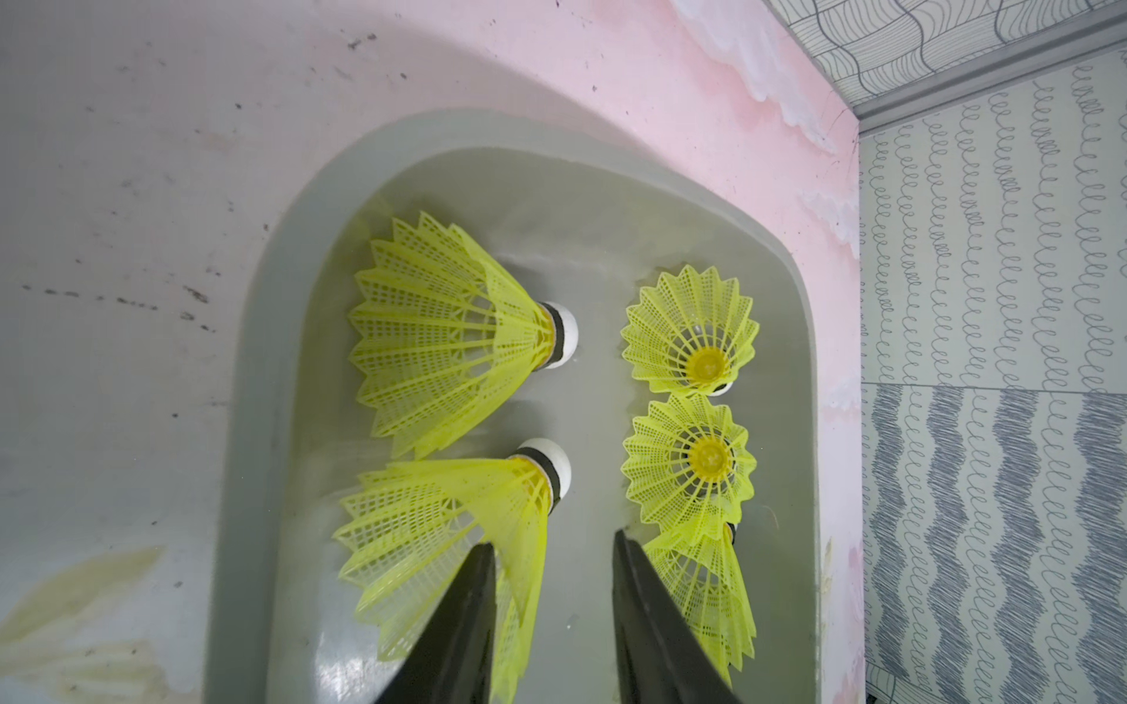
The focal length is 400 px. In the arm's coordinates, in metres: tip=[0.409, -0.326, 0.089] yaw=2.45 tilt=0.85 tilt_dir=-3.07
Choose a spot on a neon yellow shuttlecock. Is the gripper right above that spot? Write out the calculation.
Neon yellow shuttlecock: pixel (690, 331)
Where the gripper would land: (496, 532)
Error right in the image ≈ 0.122 m
Error up in the image ≈ 0.065 m
Image right, in the arm's axes = (cos(yaw), sin(yaw)) = (cos(2.45), sin(2.45)) = (-0.770, 0.638)
Image up, in the arm's axes = (-sin(yaw), cos(yaw)) = (-0.638, -0.770)
Move = error right · image right + error up · image up = 0.122 · (-0.770, 0.638) + 0.065 · (-0.638, -0.770) = (-0.135, 0.028) m
New position = tip + move = (0.409, -0.326) + (-0.135, 0.028) = (0.274, -0.298) m
Length of the move = √((-0.135)² + 0.028²) = 0.138 m
Lined up (within 0.02 m)? 0.138 ≥ 0.02, so no
